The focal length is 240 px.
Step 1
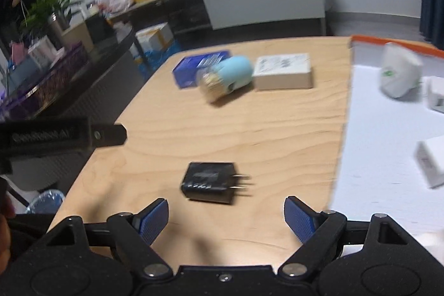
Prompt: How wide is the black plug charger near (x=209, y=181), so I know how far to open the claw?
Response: I'd put it at 0.04 metres.

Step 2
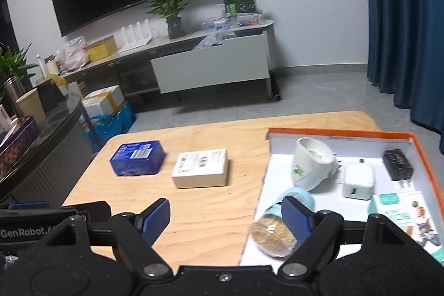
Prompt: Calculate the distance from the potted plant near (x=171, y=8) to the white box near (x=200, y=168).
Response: Best guess: 1.21 metres.

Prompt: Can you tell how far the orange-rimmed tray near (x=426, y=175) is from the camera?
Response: I'd estimate 0.21 metres.

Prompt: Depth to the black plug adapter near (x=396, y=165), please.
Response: The depth is 0.27 metres.

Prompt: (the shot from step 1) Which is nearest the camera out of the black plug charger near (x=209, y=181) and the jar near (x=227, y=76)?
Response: Closer: the black plug charger

